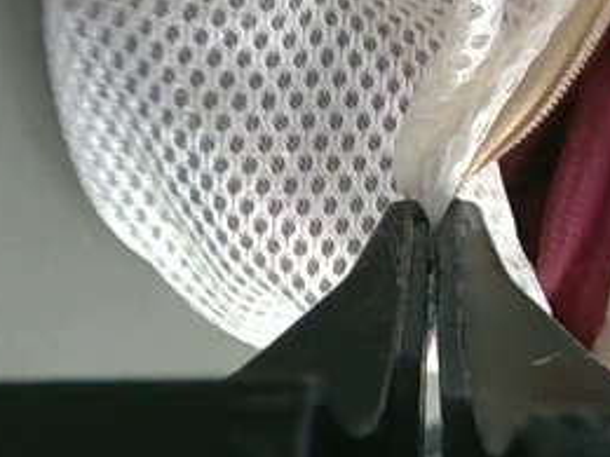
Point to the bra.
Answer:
[585,179]

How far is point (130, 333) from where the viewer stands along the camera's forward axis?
0.797 feet

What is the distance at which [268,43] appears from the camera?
0.162m

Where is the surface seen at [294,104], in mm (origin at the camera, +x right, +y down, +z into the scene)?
(-2, -22, 163)

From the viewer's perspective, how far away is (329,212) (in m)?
0.164

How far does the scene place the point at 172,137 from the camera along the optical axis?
0.176 meters

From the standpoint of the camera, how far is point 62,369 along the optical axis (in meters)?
0.237

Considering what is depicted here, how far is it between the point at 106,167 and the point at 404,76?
2.75 inches

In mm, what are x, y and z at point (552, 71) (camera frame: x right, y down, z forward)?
(38, -24, 138)

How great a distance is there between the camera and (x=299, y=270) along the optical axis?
0.564 feet

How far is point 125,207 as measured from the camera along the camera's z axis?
194 mm

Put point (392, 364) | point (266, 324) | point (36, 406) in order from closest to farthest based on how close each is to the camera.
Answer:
1. point (36, 406)
2. point (392, 364)
3. point (266, 324)

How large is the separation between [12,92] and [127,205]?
34 millimetres

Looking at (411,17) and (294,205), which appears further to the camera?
(294,205)

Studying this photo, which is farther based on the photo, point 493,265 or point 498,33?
point 498,33

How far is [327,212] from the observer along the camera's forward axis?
0.539 ft

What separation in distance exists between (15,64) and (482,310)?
130 mm

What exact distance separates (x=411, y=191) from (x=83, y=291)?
0.370 ft
